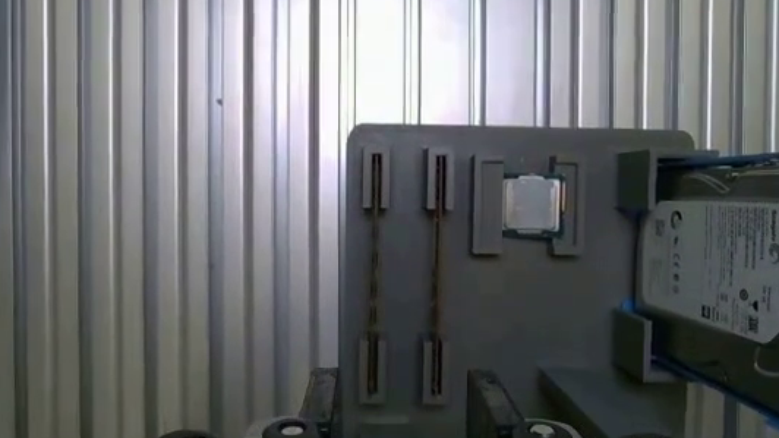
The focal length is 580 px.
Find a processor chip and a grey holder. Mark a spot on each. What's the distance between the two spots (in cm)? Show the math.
Processor chip: at (533, 205), depth ≈ 33.2 cm
Grey holder: at (596, 384), depth ≈ 31.9 cm
Difference across the image ≈ 10.4 cm
Depth difference = 33.2 - 31.9 = 1.3 cm
Straight-line distance = √(difference across the image² + depth difference²) = √(10.4² + 1.3²) = 10.5 cm
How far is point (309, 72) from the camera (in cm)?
34.7
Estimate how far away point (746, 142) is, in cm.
34.8
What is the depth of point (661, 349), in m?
0.310
